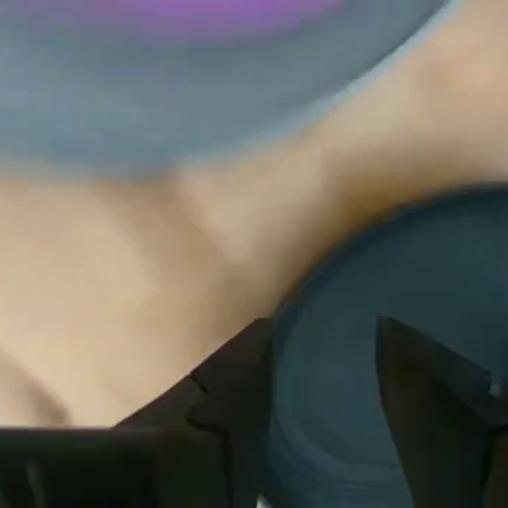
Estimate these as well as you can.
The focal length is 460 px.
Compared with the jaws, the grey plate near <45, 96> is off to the left.
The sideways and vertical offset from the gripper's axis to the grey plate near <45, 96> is 0.083 m left and 0.053 m up.
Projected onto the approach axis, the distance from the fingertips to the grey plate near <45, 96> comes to 0.055 m.
